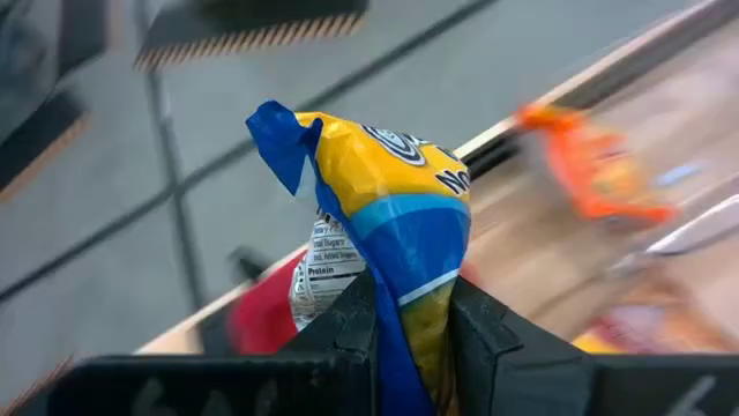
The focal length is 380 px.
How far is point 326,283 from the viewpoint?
11.5 centimetres

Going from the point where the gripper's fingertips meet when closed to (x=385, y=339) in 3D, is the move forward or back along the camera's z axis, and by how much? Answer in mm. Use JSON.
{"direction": "back", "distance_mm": 31}

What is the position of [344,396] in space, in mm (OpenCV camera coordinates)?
(-3, 19, 38)

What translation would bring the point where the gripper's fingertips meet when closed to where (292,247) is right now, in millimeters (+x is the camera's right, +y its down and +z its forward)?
(-310, 117, 1296)

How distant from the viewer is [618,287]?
30.5 centimetres

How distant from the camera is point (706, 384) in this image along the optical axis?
0.116 feet

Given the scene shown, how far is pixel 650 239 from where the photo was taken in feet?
1.022

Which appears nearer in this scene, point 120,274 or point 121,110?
point 120,274

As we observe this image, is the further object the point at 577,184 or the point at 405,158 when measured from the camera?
the point at 577,184

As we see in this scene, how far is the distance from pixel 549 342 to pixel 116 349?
183.4cm

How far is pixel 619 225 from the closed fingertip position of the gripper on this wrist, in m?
0.240

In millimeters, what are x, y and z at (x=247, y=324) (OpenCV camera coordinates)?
(-110, 99, 327)

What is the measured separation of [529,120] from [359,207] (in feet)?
0.776

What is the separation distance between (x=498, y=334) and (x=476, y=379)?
0.010 metres

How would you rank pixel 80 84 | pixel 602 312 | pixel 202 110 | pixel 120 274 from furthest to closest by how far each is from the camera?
pixel 80 84
pixel 202 110
pixel 120 274
pixel 602 312

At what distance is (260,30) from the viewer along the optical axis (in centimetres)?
202.2

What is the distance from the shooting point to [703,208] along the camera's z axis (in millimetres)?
310

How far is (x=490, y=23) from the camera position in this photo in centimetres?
155.4

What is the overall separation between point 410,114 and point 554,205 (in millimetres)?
1200

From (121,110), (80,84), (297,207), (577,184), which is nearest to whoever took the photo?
(577,184)

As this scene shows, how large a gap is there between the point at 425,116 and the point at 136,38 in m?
2.084

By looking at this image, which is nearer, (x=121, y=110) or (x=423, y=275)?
(x=423, y=275)

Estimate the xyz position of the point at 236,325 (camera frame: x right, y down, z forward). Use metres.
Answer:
(-0.120, 0.100, 0.327)

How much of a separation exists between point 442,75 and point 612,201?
1372mm

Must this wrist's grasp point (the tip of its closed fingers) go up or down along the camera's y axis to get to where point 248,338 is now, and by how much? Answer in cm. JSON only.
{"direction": "down", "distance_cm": 9.0}

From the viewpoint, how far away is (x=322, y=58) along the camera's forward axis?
178.1 cm

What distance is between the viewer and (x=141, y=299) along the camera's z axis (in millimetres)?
1526
